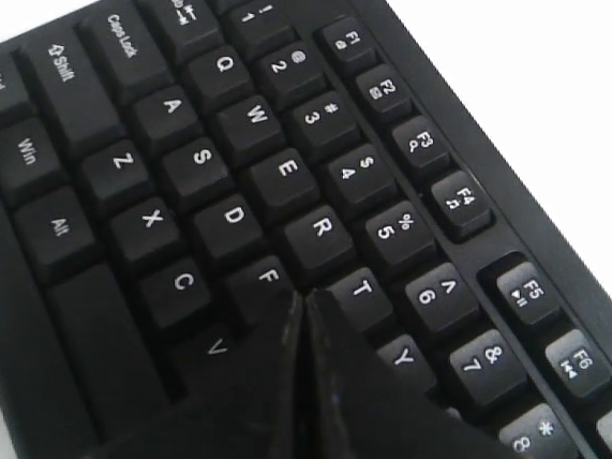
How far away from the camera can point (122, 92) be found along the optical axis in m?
0.148

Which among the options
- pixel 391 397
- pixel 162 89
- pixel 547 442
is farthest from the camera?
pixel 162 89

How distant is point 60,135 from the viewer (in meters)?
0.145

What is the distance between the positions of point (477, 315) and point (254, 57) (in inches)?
3.72

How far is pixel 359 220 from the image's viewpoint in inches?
5.52

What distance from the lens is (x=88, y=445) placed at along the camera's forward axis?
125 millimetres

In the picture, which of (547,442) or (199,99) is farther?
(199,99)

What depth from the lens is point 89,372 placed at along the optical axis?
0.418 feet

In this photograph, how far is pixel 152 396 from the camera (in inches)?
4.94

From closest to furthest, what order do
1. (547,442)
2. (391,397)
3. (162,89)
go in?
1. (391,397)
2. (547,442)
3. (162,89)

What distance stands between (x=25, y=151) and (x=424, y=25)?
0.443ft

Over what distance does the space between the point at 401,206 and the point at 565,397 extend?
0.059 m

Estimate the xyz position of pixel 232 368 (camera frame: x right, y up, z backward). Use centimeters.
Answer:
(-1.1, -2.1, -8.3)

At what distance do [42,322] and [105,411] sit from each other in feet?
0.093

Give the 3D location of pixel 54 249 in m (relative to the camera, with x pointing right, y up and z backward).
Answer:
(-0.064, -0.005, -0.135)

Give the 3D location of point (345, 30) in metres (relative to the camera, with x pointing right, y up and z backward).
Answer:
(0.012, 0.059, -0.155)

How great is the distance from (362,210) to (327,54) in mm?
49

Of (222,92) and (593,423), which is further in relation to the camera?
(222,92)

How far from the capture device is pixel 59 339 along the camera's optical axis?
0.435 ft

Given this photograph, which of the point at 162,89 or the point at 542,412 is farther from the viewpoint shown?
the point at 162,89

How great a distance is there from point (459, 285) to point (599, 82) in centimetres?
9.8

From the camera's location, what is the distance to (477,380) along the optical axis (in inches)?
5.00

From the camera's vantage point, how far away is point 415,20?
185mm
